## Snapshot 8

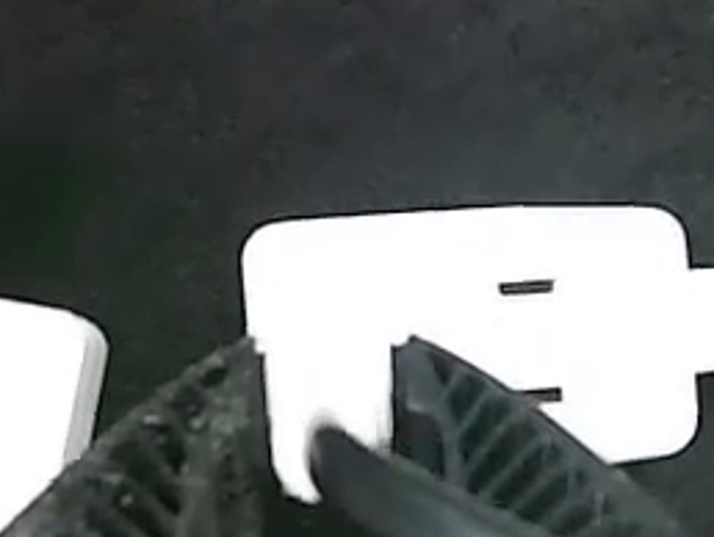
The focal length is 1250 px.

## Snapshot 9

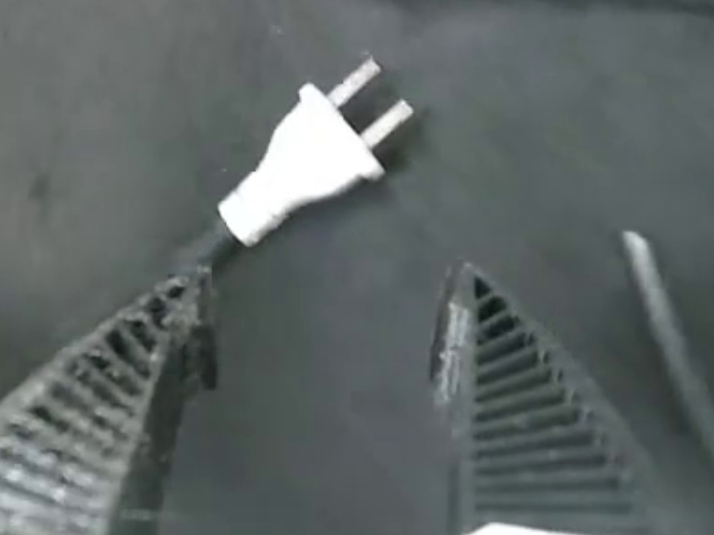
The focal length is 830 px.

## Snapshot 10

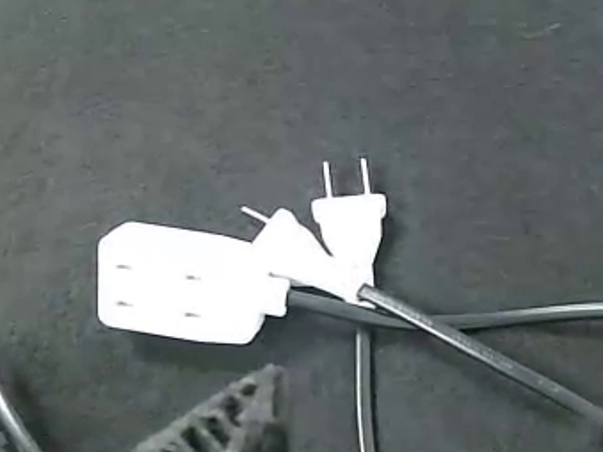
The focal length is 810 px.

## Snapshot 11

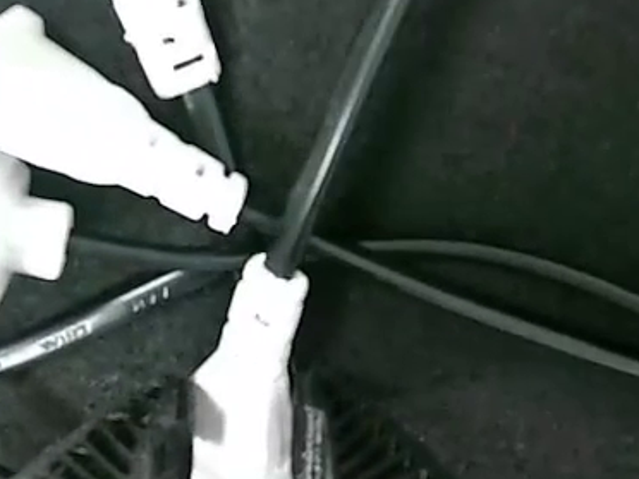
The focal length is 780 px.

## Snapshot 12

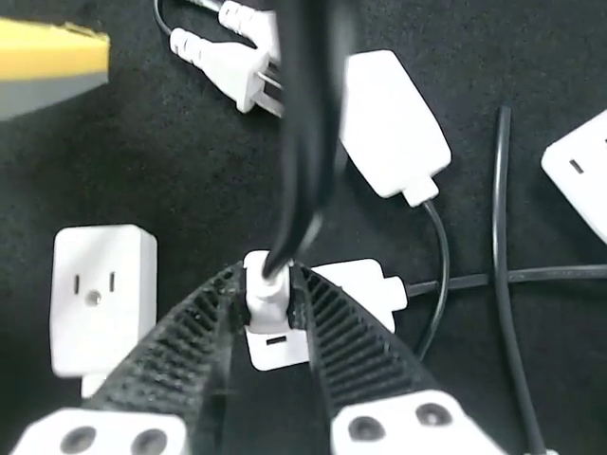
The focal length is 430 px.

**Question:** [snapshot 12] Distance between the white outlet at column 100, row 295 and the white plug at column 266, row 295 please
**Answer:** The distance is about 62 mm.

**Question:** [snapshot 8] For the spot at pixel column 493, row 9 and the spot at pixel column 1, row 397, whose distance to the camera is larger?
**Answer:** I'd go with the spot at pixel column 493, row 9.

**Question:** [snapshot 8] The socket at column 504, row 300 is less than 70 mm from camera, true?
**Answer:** no

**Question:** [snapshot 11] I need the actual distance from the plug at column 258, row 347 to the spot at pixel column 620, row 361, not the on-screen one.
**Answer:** Close to 56 mm.

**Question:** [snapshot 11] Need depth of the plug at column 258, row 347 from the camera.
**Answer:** 111 mm.

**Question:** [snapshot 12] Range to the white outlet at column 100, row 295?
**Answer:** Maybe 143 mm.

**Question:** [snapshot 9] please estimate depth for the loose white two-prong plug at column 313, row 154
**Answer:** I'd estimate 195 mm.

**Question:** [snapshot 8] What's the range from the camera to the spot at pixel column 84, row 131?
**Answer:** Around 156 mm.

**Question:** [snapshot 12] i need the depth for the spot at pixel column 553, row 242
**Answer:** Somewhere near 164 mm.

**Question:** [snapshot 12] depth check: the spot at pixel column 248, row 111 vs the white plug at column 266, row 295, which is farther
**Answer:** My answer is the spot at pixel column 248, row 111.

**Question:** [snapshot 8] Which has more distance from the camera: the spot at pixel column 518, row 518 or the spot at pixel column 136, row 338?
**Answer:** The spot at pixel column 136, row 338, I'd say.

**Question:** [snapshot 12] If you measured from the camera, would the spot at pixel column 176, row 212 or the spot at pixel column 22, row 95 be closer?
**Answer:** Should be the spot at pixel column 22, row 95.

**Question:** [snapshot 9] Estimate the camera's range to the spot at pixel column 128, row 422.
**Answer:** I'd estimate 99 mm.

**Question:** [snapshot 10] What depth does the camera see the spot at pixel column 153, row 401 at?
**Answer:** I'd say 248 mm.

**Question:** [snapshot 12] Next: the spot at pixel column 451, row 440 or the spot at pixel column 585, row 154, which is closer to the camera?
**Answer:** Going with the spot at pixel column 451, row 440.

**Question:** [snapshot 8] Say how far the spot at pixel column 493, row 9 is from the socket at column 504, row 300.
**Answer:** I'd say 41 mm.

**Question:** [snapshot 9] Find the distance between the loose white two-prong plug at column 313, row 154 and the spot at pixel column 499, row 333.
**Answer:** Around 89 mm, point to point.

